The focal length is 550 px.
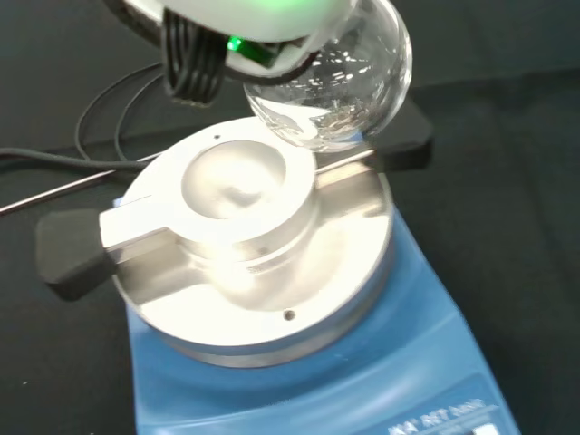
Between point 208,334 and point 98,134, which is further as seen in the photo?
point 98,134

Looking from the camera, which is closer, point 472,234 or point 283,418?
point 283,418

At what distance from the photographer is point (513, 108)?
39.0 cm

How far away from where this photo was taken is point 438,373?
0.811ft

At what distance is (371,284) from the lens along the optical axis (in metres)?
0.25

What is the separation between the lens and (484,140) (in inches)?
14.76

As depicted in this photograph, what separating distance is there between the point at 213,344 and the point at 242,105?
0.806 ft

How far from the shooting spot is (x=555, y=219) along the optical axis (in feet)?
1.07

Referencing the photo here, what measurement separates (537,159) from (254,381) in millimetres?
231

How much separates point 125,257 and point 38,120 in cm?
26.6

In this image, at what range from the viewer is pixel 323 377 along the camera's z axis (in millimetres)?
255

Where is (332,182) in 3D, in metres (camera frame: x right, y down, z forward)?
(0.019, -0.018, 0.270)

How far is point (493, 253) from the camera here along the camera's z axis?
319 mm

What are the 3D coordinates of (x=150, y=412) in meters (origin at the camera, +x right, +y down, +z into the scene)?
(-0.065, 0.090, 0.257)

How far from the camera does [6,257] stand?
0.38m

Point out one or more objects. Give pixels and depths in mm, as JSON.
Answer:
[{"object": "round metal block", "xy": [245, 213], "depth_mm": 262}]

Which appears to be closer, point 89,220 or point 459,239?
point 89,220

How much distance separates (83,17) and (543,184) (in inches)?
17.76
